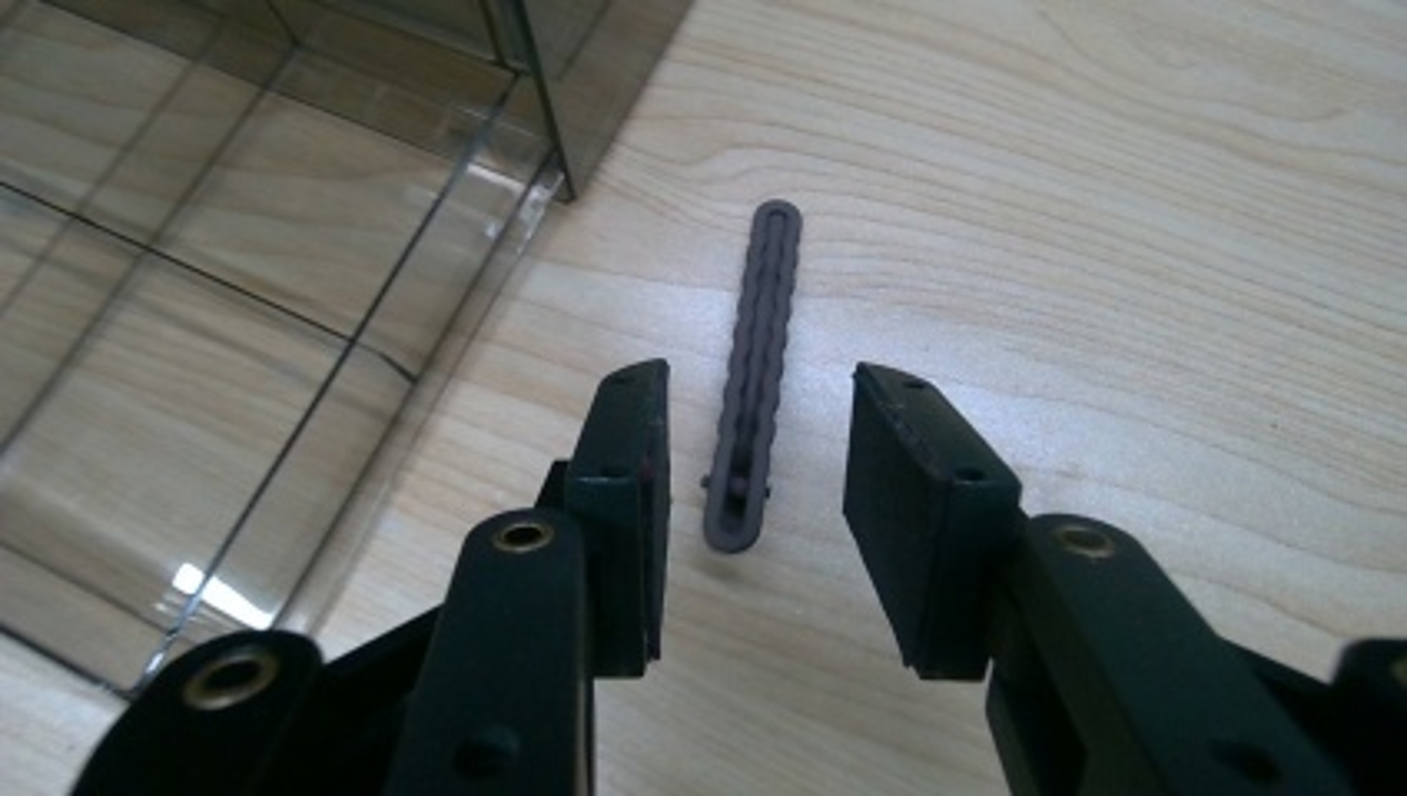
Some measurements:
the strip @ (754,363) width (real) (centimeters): 1.1
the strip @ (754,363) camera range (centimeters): 14.9
